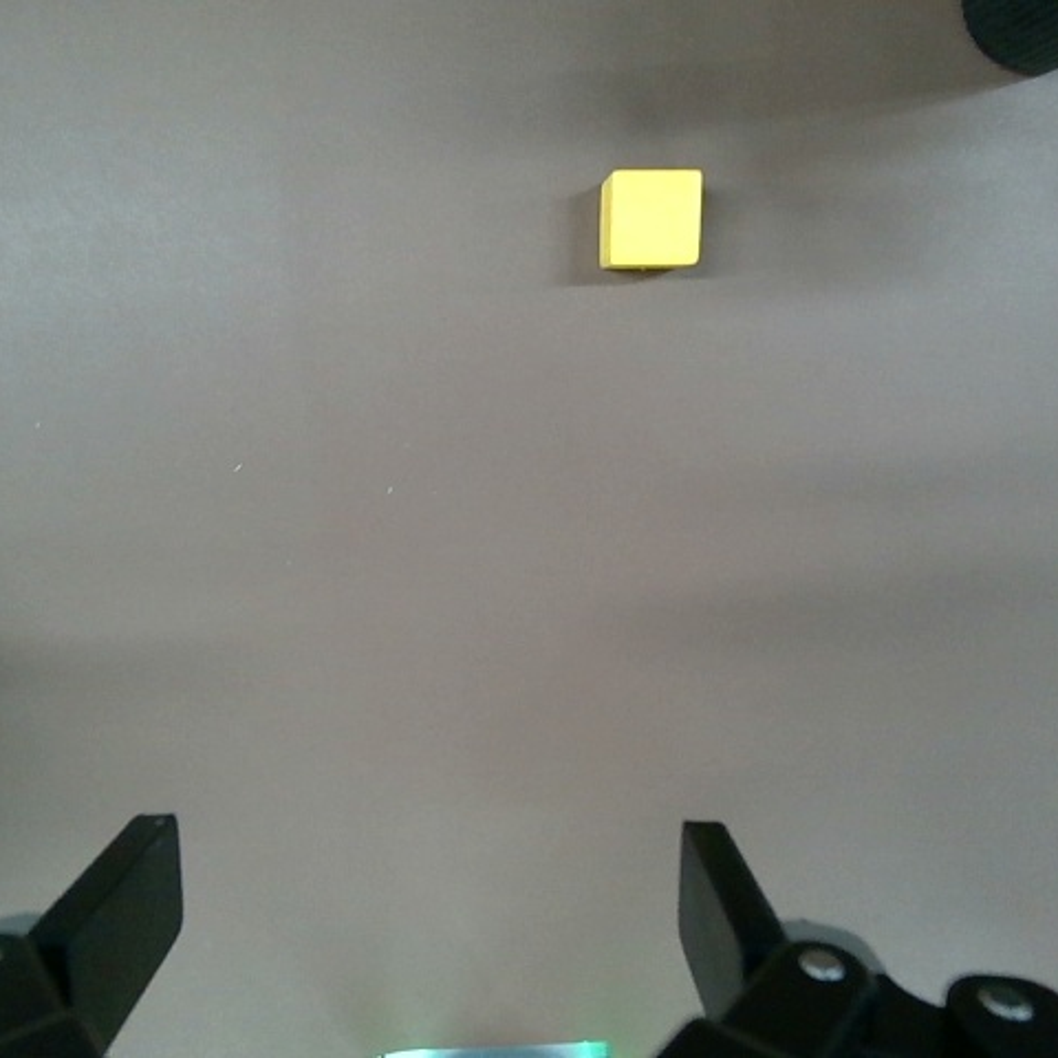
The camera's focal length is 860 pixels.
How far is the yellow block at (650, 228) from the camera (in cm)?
45.5
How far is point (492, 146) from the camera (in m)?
0.507
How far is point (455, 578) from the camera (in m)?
0.570
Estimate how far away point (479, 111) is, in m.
0.503
